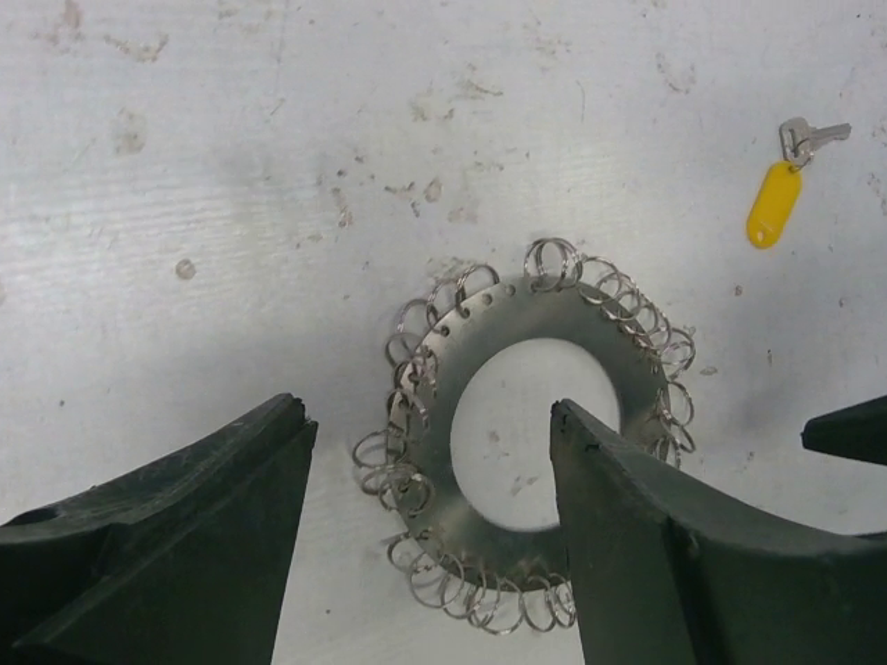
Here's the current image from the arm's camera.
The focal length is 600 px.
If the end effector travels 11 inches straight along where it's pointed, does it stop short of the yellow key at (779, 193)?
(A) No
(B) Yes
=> A
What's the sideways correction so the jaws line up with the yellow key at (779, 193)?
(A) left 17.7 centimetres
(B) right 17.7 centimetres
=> B
